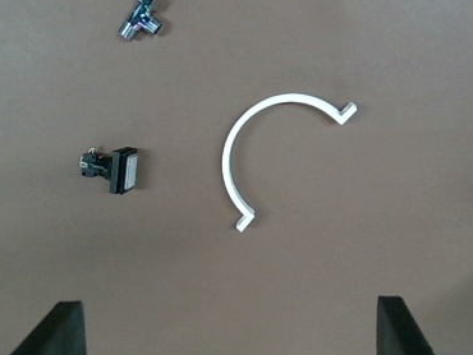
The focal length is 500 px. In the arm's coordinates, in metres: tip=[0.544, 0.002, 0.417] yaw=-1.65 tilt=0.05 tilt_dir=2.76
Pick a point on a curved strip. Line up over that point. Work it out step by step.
Curved strip: pixel (293, 97)
Spot straight below the gripper: (262, 124)
Gap right in the picture ~ 0.038 m
Gap up in the picture ~ 0.032 m
Picture right, in the arm's axes = (cos(yaw), sin(yaw)) = (cos(-1.65), sin(-1.65)) = (-0.079, -0.997)
Picture up, in the arm's axes = (-sin(yaw), cos(yaw)) = (0.997, -0.079)
Move = gap right * picture right + gap up * picture up = 0.038 * (-0.079, -0.997) + 0.032 * (0.997, -0.079) = (0.029, -0.040) m
Target = tip + move = (0.544, 0.002) + (0.029, -0.040) = (0.573, -0.038) m
Distance to move = sqrt(0.029**2 + (-0.040)**2) = 0.049 m
Lined up to begin with (within 0.02 m)? 0.049 >= 0.02, so no
